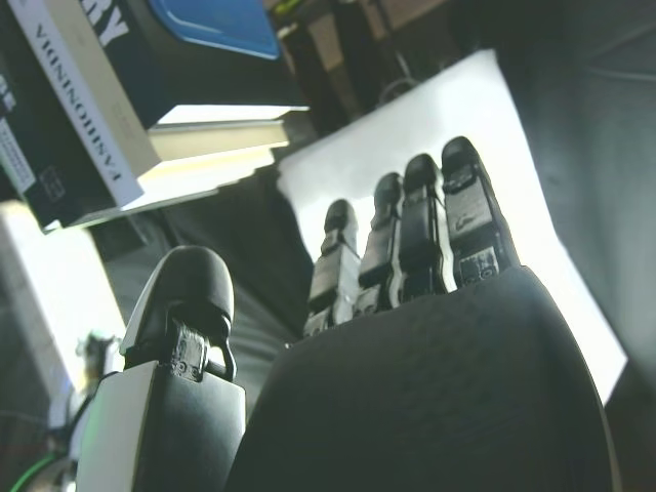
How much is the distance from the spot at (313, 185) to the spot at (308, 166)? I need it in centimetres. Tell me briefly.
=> About 5.2 centimeters apart.
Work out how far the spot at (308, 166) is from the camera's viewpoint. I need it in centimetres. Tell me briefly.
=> Somewhere near 92.8 centimeters.
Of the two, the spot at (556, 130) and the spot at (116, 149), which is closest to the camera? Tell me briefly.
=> Going with the spot at (116, 149).
